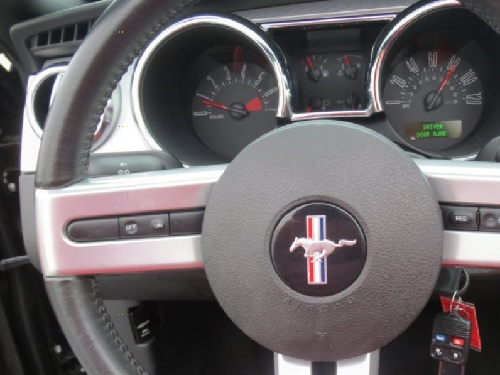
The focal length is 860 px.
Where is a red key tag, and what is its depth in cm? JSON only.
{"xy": [466, 315], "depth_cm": 64.8}
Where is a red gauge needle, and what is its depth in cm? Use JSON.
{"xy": [436, 95], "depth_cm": 89.6}
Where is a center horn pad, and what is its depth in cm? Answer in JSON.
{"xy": [321, 240], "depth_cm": 52.6}
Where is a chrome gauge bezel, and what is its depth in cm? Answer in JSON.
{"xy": [285, 71], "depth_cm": 80.6}
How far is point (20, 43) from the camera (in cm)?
83.1
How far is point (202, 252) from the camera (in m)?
0.549
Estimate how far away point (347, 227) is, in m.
0.525
